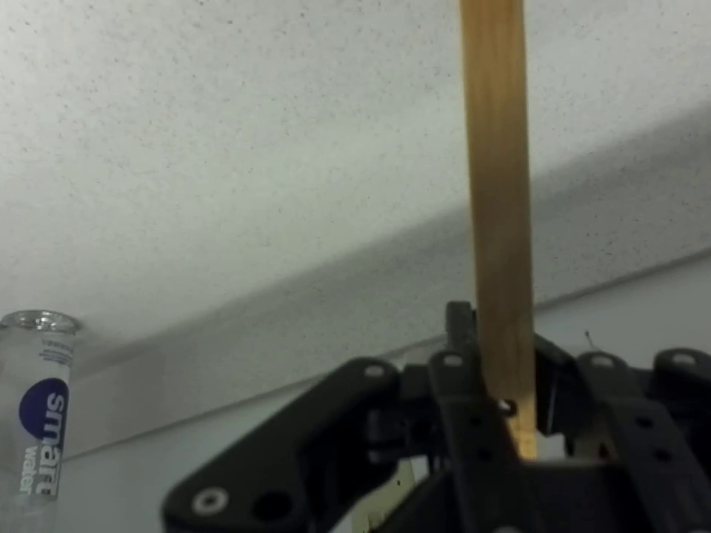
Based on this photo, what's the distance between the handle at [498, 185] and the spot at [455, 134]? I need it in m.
0.326 m
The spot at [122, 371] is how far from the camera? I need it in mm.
720 mm
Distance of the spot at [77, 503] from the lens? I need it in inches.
27.8 in
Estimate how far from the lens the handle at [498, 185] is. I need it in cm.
11.6 cm
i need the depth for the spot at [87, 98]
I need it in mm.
347 mm
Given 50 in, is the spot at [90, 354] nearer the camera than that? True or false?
True
